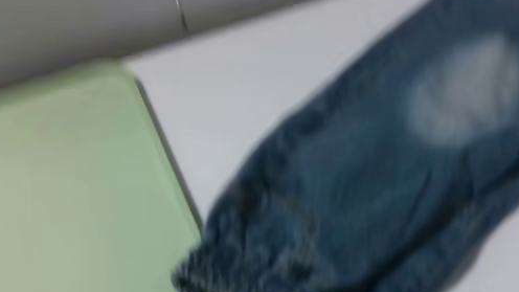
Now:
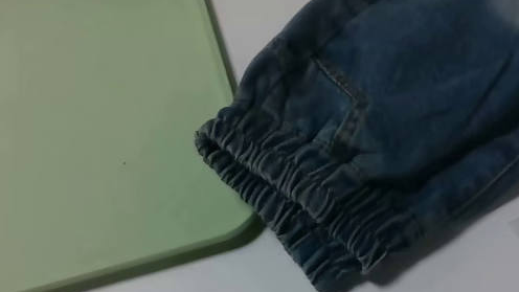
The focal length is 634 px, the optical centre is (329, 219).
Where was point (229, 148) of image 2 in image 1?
[202, 282]
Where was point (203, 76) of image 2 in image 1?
[171, 212]
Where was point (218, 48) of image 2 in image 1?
[182, 186]
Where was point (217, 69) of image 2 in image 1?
[182, 204]
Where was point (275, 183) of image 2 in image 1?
out of view
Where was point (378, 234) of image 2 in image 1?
out of view
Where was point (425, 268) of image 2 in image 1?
out of view
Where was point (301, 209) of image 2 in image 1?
out of view
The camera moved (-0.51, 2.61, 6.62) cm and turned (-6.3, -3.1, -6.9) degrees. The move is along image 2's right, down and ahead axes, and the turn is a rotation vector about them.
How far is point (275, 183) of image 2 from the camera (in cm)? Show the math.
In image 1: out of view, so can't triangulate
Estimated depth ≈ 36.9 cm
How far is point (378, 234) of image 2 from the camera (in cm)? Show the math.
In image 1: out of view, so can't triangulate
Estimated depth ≈ 36.1 cm
